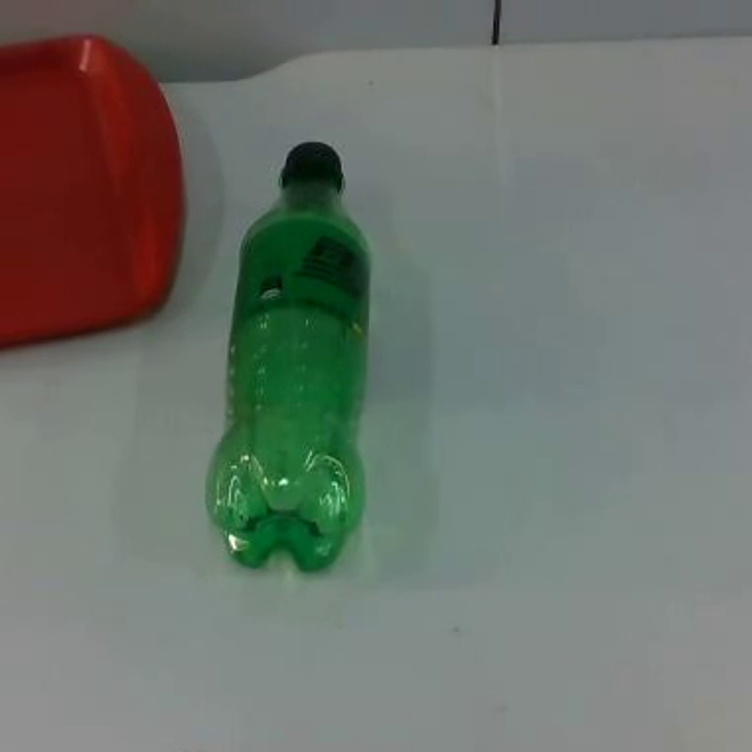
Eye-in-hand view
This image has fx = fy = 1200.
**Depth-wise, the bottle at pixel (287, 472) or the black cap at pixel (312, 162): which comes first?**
It's the bottle.

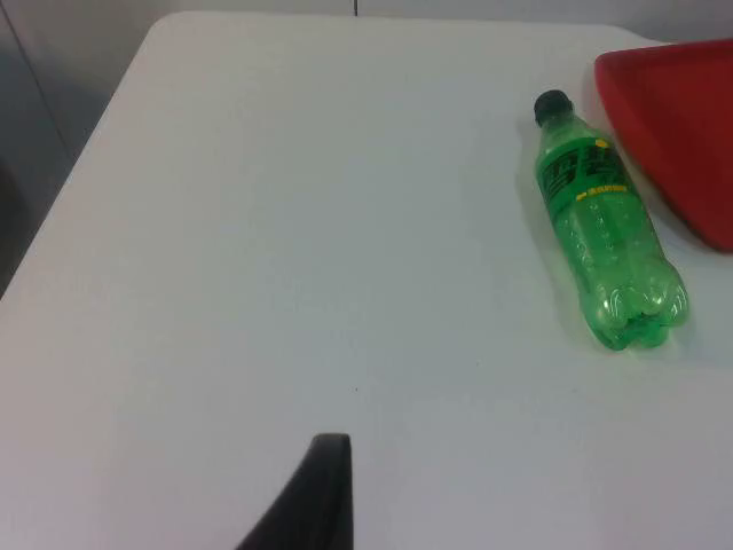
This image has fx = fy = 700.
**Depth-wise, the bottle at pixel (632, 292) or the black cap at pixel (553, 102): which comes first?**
It's the bottle.

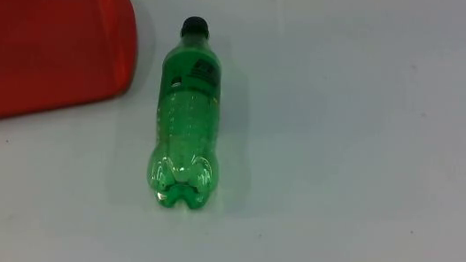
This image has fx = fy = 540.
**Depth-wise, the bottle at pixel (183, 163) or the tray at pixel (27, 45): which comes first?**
It's the bottle.

